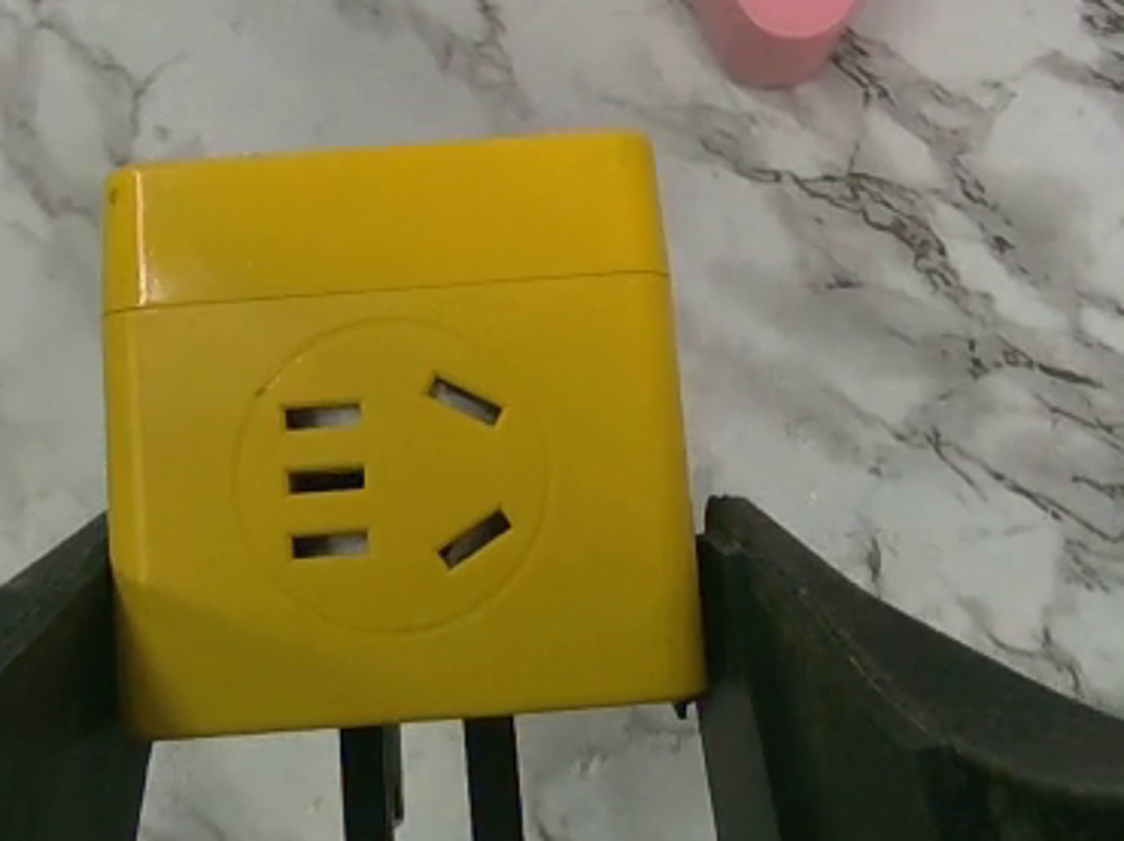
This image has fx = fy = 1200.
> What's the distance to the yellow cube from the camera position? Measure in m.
0.117m
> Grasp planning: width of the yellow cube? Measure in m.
0.057m
